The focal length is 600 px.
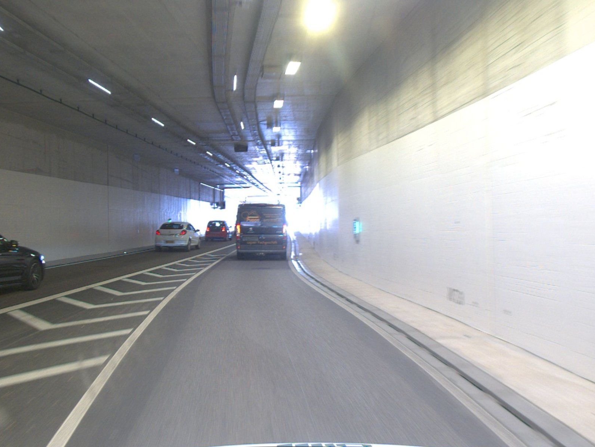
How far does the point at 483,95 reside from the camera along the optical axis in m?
8.07

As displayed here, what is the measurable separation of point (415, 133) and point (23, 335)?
285 inches

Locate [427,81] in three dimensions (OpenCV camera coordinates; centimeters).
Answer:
(226, -236, 1044)

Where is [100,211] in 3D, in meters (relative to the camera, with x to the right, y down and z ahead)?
(-9.00, -0.55, 27.32)

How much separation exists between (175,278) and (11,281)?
15.9 ft

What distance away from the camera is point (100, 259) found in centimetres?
2383

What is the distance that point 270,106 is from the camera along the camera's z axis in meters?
19.8

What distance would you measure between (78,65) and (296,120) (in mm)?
10481

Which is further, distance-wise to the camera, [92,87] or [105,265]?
[105,265]

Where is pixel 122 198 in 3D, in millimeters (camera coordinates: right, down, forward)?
(-8919, -1231, 30617)

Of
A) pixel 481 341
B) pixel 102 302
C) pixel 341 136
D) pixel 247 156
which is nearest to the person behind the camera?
pixel 481 341

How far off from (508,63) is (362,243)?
329 inches

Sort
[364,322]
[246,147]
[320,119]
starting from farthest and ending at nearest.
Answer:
[246,147] > [320,119] > [364,322]

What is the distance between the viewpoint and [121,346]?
734 cm

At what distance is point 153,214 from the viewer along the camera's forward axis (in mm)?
36279

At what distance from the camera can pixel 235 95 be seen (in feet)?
59.0

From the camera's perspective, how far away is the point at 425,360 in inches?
263

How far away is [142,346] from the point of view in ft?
24.2

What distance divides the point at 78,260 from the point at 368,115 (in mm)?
13914

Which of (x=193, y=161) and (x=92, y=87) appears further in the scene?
(x=193, y=161)

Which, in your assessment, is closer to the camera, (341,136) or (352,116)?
(352,116)

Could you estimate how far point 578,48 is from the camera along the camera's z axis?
5854 millimetres

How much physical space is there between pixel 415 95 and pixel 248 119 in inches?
447
